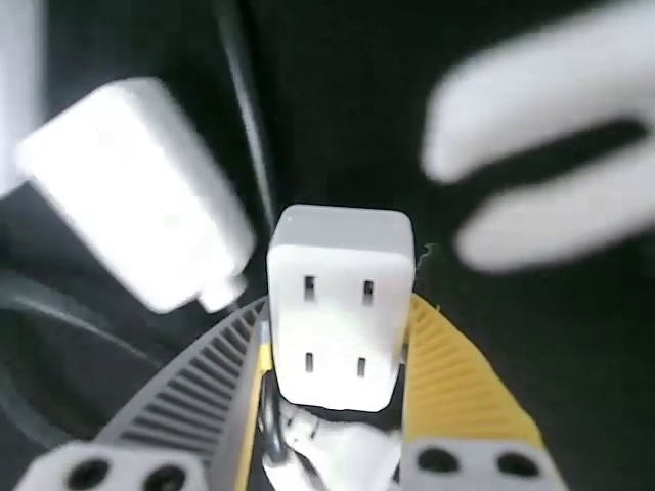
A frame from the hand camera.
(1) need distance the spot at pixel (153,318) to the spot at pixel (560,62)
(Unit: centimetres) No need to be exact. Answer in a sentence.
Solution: A straight line from the spot at pixel (153,318) to the spot at pixel (560,62) would be 14 centimetres long.
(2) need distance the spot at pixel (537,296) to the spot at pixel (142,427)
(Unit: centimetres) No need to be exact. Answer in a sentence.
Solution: A straight line from the spot at pixel (537,296) to the spot at pixel (142,427) would be 12 centimetres long.
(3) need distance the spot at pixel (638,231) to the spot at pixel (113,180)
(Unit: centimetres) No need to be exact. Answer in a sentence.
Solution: A straight line from the spot at pixel (638,231) to the spot at pixel (113,180) would be 15 centimetres long.
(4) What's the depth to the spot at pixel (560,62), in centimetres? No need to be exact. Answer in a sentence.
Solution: In camera coordinates, the spot at pixel (560,62) has a depth of 12 centimetres.
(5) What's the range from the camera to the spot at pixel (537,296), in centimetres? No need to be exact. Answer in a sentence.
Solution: The z-distance from the camera to the spot at pixel (537,296) is 15 centimetres.
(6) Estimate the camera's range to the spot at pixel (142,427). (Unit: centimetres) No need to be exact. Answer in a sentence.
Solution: From where the picture was taken, the spot at pixel (142,427) is about 8 centimetres away.
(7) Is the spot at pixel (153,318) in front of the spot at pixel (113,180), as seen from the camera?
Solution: no
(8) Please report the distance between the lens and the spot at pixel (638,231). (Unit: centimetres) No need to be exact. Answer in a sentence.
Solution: The distance between the lens and the spot at pixel (638,231) is 14 centimetres.
